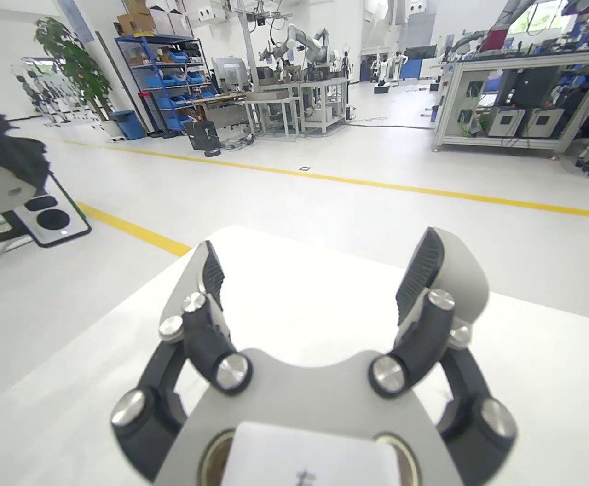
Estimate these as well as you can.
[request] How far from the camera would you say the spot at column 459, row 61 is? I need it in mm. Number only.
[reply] 2177
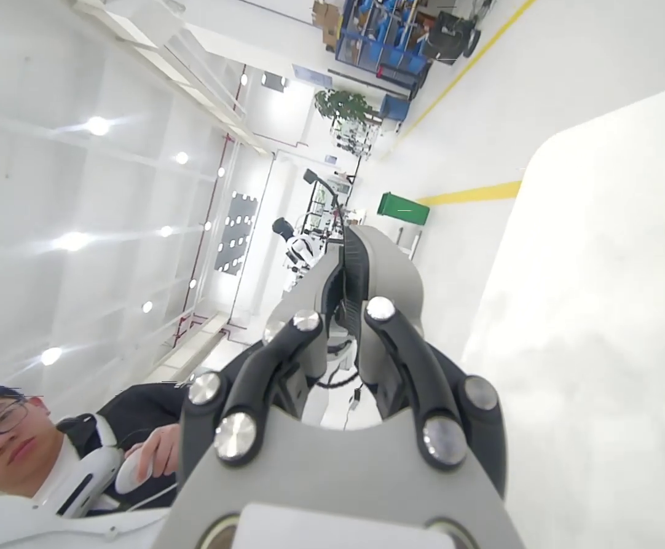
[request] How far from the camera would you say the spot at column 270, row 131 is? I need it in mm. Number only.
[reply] 6929
